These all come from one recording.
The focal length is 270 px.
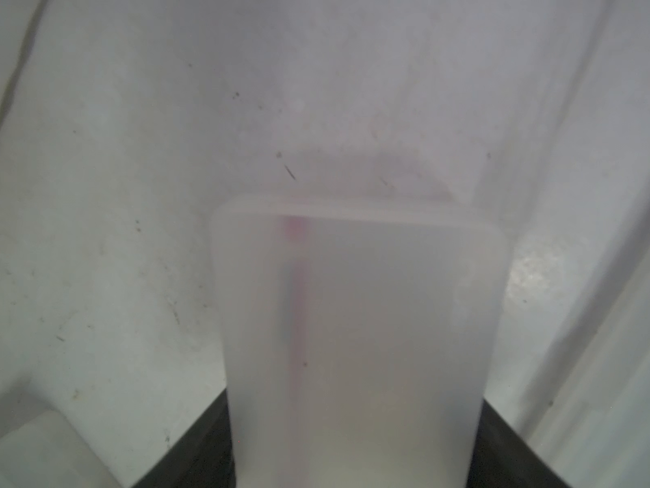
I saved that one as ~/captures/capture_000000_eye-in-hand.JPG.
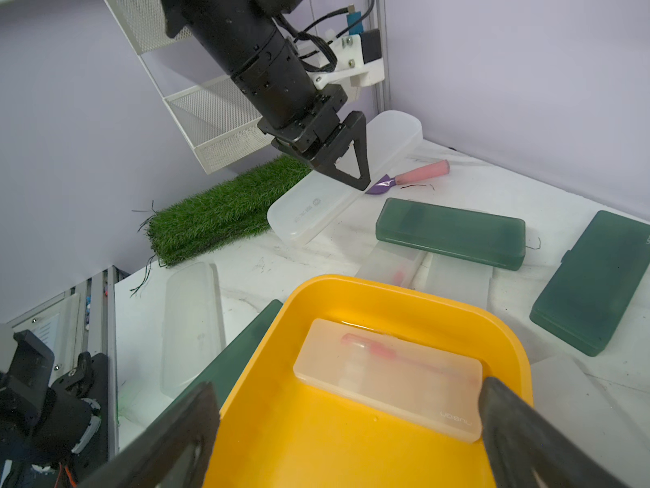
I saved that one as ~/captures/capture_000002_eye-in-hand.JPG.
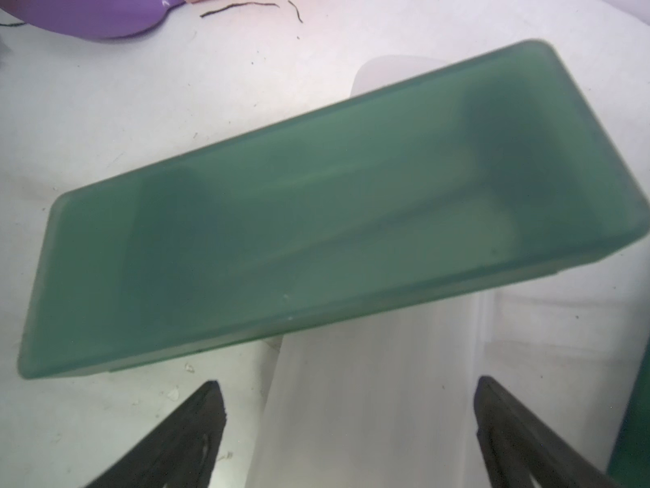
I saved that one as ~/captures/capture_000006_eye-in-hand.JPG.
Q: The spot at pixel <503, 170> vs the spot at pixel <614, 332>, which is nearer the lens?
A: spot at pixel <503, 170>
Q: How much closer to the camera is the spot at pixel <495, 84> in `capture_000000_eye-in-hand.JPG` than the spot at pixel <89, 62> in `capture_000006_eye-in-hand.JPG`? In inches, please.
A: 4.0
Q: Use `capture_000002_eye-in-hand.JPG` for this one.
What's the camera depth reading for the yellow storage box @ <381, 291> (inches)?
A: 12.1
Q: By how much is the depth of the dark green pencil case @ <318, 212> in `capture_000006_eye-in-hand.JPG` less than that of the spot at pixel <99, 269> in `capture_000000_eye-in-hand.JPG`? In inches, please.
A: 1.1
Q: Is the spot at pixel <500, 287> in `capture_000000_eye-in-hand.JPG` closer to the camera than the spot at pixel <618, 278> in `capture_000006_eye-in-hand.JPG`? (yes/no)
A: Yes
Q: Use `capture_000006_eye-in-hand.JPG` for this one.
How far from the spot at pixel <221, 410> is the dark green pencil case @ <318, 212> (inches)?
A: 2.9
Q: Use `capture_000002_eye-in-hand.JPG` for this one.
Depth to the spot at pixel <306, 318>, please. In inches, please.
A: 13.6
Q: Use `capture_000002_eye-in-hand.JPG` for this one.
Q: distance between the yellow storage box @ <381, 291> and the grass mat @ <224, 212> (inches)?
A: 13.6
